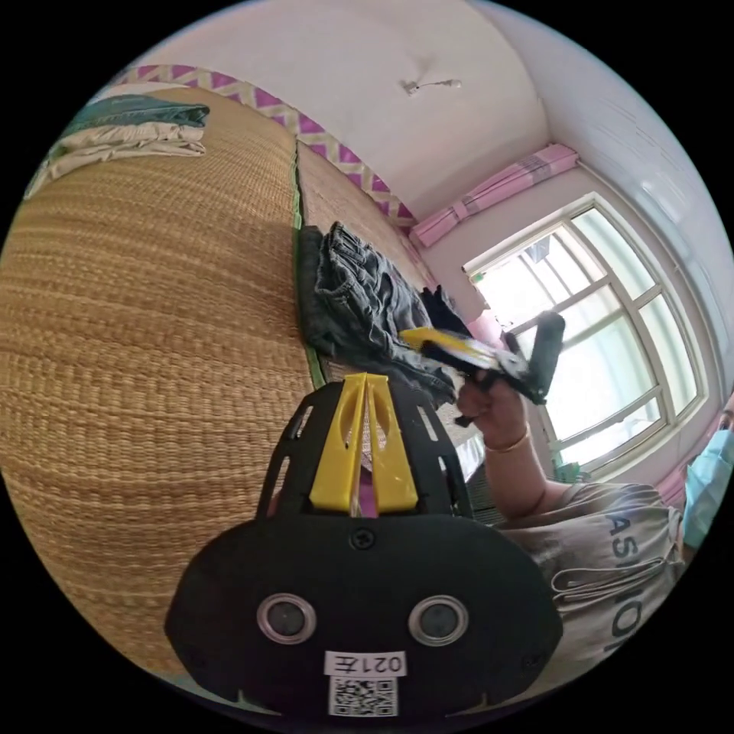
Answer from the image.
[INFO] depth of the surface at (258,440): 205 millimeters.
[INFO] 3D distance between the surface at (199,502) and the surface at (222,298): 237 millimeters.
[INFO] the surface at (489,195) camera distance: 1751 millimeters.
